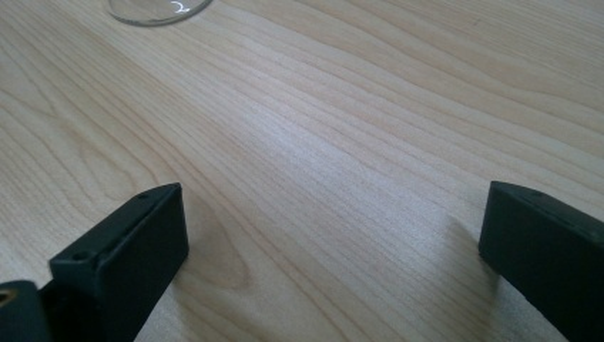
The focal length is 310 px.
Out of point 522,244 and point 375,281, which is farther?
point 375,281

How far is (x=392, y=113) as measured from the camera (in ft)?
0.393

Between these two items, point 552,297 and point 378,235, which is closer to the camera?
point 552,297

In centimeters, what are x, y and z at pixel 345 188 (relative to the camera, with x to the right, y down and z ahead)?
(1.5, 0.6, 10.5)

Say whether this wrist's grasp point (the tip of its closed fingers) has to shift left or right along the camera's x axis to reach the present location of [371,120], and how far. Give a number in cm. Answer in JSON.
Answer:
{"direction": "right", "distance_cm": 1.8}

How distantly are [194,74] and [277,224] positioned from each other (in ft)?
0.246

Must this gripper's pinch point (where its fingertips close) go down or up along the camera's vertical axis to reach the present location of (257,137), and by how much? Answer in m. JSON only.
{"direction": "up", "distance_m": 0.019}

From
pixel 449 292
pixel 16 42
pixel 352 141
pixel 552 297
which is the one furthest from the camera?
pixel 16 42

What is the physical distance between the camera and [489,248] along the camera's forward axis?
87 mm

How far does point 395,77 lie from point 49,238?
0.137 meters

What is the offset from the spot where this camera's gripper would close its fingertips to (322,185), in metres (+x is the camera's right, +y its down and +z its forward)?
(-0.002, -0.001, -0.007)

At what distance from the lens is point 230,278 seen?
0.302 feet

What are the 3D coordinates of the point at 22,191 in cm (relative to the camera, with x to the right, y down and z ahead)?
(-9.6, 0.7, 10.6)

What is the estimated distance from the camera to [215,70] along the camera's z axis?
13.1cm

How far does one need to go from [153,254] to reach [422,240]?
0.250 feet

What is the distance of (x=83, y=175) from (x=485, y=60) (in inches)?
6.50

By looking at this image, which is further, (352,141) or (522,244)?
(352,141)

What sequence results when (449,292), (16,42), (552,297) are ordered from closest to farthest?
(552,297)
(449,292)
(16,42)

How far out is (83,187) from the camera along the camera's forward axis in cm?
10.6

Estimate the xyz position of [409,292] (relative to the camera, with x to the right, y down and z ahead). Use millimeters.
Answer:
(31, 35, 90)

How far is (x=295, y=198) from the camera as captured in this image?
10.4cm

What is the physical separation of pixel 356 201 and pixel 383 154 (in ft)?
0.069

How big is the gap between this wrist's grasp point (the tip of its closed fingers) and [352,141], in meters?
0.020

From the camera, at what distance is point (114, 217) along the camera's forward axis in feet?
0.214

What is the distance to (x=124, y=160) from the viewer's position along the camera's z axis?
0.364 ft

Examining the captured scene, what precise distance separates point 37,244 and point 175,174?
47mm

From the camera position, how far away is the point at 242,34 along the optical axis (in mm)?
141
